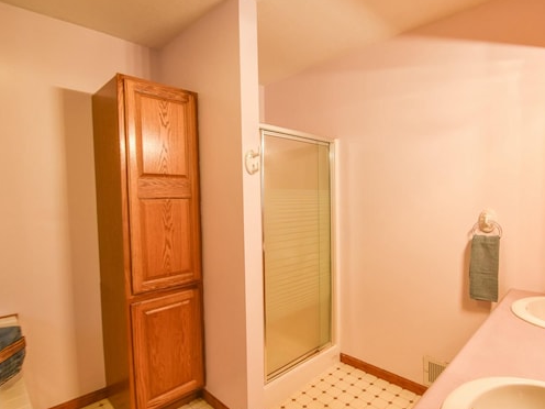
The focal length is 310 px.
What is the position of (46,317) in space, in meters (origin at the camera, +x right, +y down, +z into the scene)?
(-1.33, 0.67, 1.95)

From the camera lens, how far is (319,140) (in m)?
2.27

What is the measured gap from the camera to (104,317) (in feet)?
6.80

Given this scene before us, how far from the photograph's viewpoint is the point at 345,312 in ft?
7.81

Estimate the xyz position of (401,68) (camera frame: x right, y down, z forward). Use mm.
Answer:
(859, -895, 2008)

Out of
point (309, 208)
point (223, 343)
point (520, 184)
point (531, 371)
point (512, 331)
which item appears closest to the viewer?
point (531, 371)

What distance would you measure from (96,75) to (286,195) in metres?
1.45

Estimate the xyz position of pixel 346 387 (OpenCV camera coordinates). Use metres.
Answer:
(0.52, 1.27, 2.09)

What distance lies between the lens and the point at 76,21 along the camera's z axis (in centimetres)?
201

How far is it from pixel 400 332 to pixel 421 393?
15.4 inches

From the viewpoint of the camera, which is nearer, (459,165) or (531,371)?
(531,371)

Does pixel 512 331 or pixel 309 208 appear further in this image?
pixel 309 208

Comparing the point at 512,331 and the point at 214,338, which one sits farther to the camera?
the point at 214,338

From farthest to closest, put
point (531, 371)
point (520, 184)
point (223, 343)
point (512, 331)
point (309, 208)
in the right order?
point (309, 208), point (223, 343), point (520, 184), point (512, 331), point (531, 371)

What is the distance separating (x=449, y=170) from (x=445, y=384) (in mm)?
1353

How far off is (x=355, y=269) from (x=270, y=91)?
71.8 inches

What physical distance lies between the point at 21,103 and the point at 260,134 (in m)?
1.36

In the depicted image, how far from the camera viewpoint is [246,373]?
67.0 inches

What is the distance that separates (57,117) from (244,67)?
1203 millimetres

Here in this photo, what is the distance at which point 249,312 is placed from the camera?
1.71m

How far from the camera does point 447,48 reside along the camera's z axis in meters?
1.80

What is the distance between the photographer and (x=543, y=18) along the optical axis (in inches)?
57.8

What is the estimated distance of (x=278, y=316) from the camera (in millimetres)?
2124
